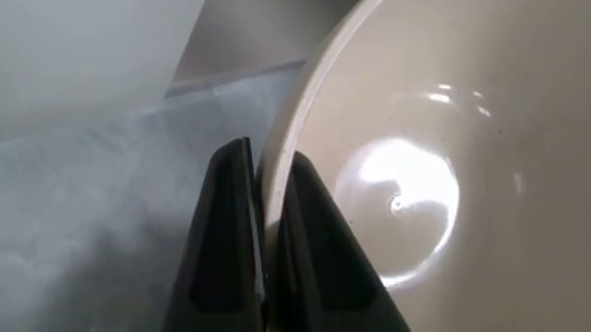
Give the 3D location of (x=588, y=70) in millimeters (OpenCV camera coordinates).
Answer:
(83, -27, 159)

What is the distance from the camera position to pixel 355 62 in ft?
0.468

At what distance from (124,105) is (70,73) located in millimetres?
154

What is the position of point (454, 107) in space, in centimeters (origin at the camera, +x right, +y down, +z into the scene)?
(5.1, -1.9, 17.3)

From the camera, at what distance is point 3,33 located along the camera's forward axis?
0.368 meters

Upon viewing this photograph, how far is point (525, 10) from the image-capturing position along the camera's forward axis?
0.146m

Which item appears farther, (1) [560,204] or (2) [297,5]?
(2) [297,5]

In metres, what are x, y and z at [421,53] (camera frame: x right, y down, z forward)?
(0.036, -0.033, 0.155)

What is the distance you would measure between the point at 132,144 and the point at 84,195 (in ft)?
0.355

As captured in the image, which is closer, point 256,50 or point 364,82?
point 364,82

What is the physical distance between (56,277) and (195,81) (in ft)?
1.115

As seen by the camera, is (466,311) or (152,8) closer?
(466,311)

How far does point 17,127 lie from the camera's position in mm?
558

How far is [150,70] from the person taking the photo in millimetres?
573

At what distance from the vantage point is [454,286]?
178 mm

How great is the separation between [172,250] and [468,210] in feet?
2.068

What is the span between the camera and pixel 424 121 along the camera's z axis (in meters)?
0.173

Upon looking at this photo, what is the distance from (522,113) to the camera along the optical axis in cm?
17.4

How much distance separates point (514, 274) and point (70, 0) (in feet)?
1.146

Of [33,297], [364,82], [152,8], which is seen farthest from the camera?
[33,297]

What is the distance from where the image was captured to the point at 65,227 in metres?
0.690

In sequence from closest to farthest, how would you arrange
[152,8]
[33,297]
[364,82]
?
[364,82] < [152,8] < [33,297]

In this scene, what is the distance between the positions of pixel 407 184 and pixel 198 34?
0.591 meters
